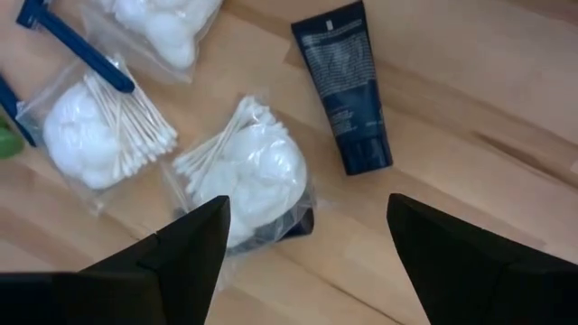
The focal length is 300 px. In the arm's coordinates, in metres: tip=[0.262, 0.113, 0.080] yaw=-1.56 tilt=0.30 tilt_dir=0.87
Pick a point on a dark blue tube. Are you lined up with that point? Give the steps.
Dark blue tube: pixel (331, 36)
Going straight down, the gripper lands at: (335, 167)
Offset right in the image ≈ -0.004 m
Offset up in the image ≈ 0.083 m
Image right, in the arm's axes = (cos(yaw), sin(yaw)) = (cos(-1.56), sin(-1.56)) = (0.011, -1.000)
Image up, in the arm's axes = (-sin(yaw), cos(yaw)) = (1.000, 0.011)
Move = offset right · image right + offset up · image up = -0.004 · (0.011, -1.000) + 0.083 · (1.000, 0.011) = (0.083, 0.005) m
New position = tip + move = (0.262, 0.113) + (0.083, 0.005) = (0.345, 0.118) m
Length of the move = √(0.083² + 0.005²) = 0.083 m
Lined up (within 0.02 m)? 0.083 ≥ 0.02, so no
